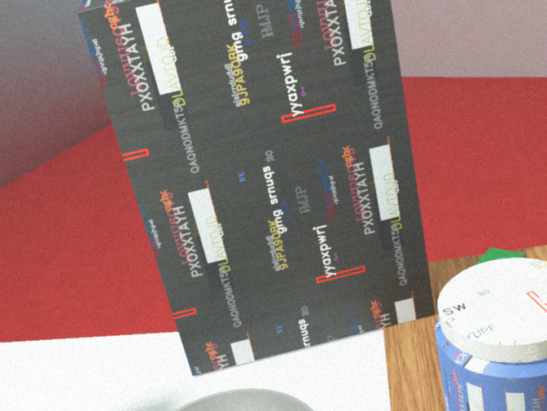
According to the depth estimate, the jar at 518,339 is 0.398 m from the camera.
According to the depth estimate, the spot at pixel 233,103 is 0.582 m from the camera.
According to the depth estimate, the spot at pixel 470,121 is 2.641 m from the camera.
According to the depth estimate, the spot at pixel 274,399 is 0.588 m from the camera.
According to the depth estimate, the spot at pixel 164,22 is 0.552 m from the camera.
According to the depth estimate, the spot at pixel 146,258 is 2.259 m from the camera.
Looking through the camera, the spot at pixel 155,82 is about 0.569 m away.
